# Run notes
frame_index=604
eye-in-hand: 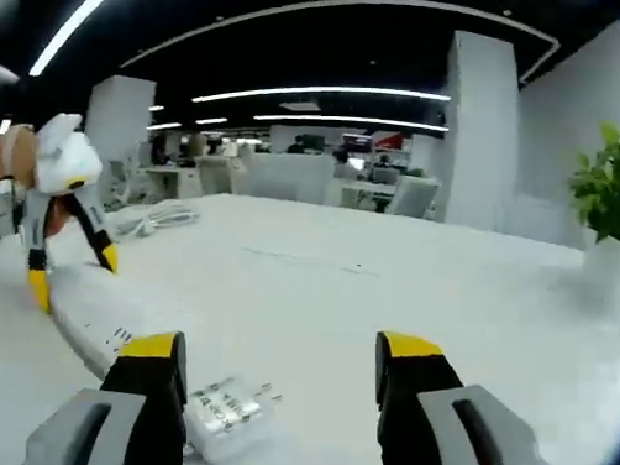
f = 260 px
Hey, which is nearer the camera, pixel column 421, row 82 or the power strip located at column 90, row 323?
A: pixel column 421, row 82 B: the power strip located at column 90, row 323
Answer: B
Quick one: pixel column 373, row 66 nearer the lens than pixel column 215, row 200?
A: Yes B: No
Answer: B
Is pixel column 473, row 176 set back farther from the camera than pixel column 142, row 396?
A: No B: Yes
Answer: B
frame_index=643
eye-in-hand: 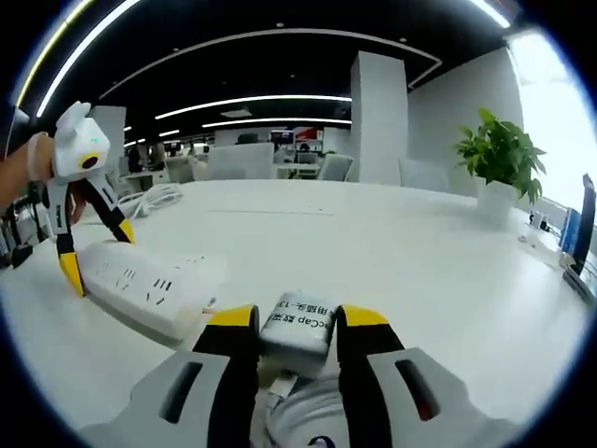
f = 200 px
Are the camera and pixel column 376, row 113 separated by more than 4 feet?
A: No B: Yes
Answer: B
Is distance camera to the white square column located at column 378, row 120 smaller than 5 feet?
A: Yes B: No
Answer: B
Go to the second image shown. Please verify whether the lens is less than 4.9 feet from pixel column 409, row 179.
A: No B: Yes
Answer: B
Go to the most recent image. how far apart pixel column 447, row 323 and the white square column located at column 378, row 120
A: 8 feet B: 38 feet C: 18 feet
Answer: A
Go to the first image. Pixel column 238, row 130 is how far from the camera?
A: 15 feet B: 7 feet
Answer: A
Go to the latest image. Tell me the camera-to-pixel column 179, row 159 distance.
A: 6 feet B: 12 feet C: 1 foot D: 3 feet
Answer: A
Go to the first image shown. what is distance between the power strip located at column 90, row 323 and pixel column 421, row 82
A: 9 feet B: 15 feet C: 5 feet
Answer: B
